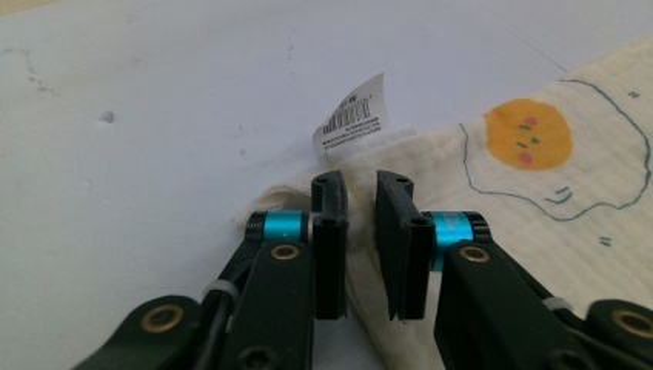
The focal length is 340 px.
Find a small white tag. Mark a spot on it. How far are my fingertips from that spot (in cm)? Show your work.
Where the fingertips would meet: at (355, 207), depth ≈ 11.4 cm
Small white tag: at (356, 130), depth ≈ 11.2 cm
Ahead = object depth - fingertip depth = 11.2 - 11.4 = -0.2 cm
Right of the fingertips ≈ 0.0 cm
Down from the fingertips ≈ -2.6 cm
Straight-line distance = sqrt(ahead^2 + right^2 + down^2) = sqrt((-0.2)^2 + 0.0^2 + (-2.6)^2) = 2.6 cm
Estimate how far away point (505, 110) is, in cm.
14.4
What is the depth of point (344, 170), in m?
0.108
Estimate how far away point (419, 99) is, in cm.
14.6
